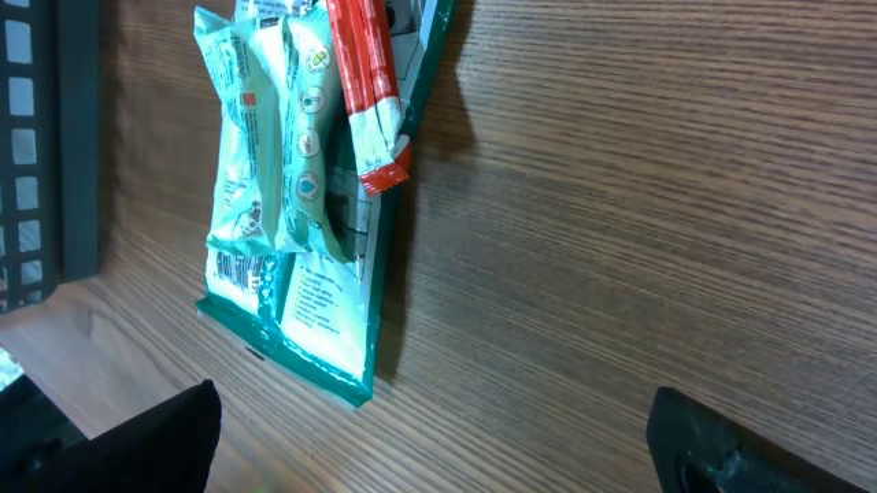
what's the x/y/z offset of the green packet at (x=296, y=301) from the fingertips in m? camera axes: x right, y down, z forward (-0.077, -0.003, 0.154)
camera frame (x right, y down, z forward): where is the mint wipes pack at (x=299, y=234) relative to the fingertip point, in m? (-0.064, -0.040, 0.116)
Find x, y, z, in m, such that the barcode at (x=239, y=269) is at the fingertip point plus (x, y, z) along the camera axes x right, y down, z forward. (-0.116, -0.021, 0.170)
